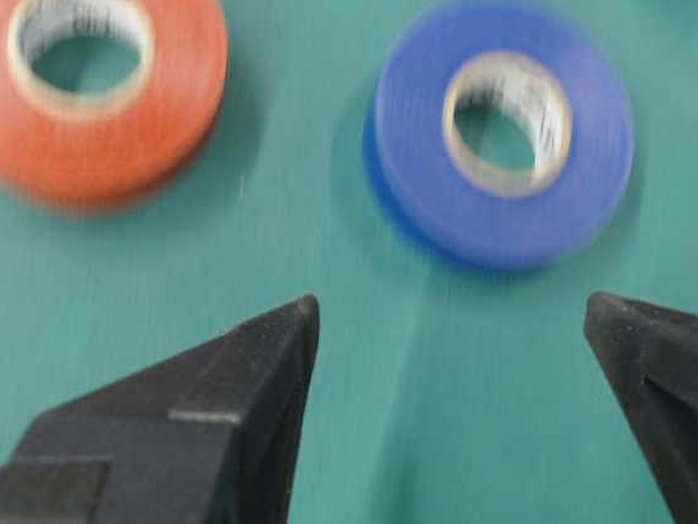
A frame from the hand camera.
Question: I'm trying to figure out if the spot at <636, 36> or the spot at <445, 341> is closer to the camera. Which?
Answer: spot at <445, 341>

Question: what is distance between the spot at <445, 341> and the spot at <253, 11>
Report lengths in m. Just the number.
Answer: 0.112

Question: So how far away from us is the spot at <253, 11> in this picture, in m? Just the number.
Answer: 0.240

